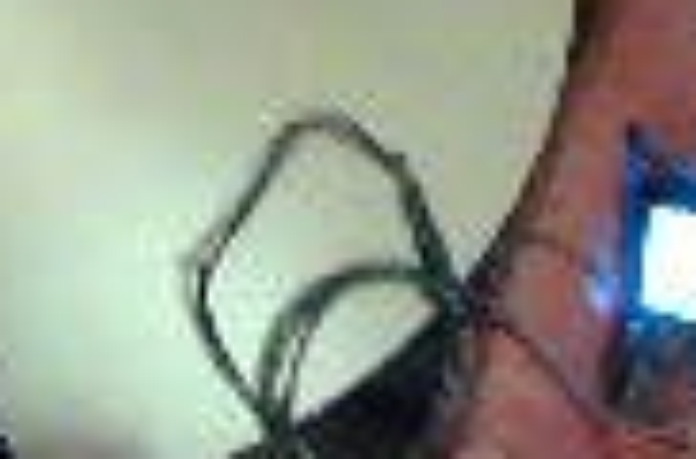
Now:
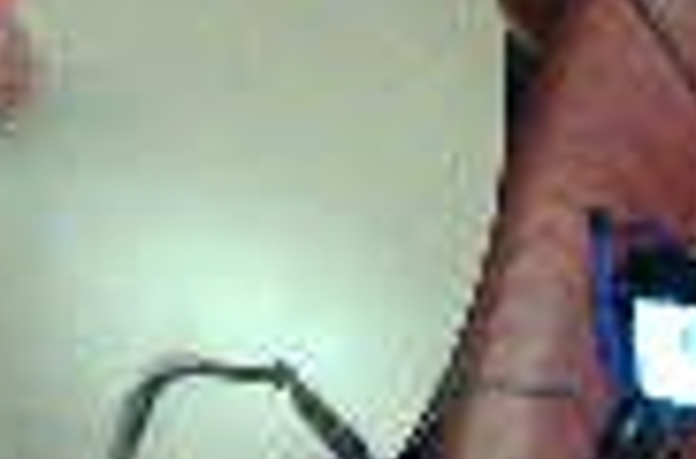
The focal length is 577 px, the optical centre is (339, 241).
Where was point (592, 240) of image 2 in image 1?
[626, 150]
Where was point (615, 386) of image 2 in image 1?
[628, 284]
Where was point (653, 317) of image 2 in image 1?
[669, 224]
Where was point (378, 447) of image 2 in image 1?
[458, 261]
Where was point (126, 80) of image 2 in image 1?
out of view
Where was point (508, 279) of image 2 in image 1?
[559, 165]
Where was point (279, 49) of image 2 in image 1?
out of view
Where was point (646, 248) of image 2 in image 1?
[662, 167]
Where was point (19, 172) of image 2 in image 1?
out of view
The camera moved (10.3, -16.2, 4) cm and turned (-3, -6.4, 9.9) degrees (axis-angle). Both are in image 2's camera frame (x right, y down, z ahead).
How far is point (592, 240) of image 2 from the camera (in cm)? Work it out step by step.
Match in image 1: (626, 150)
Lens distortion: too large to triangulate
Estimated depth ≈ 42.7 cm
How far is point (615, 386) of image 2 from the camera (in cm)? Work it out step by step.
Match in image 1: (628, 284)
Lens distortion: too large to triangulate
Estimated depth ≈ 43.8 cm
